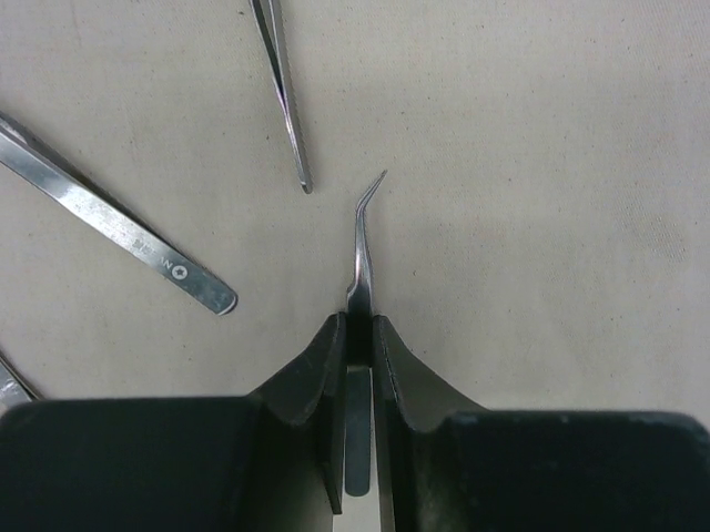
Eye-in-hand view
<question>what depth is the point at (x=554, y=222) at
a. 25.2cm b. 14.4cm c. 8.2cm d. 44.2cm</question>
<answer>b</answer>
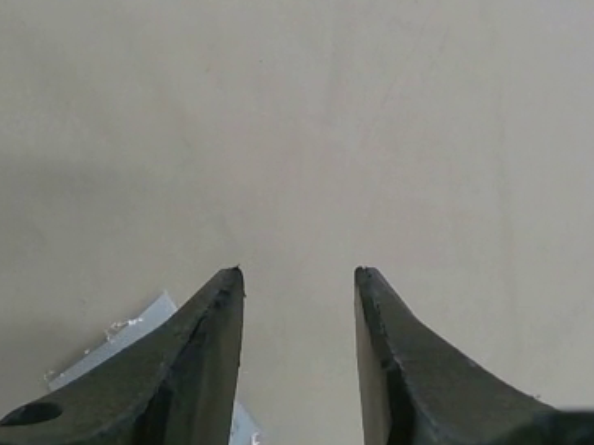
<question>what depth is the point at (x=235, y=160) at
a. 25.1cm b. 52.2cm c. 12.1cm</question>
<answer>a</answer>
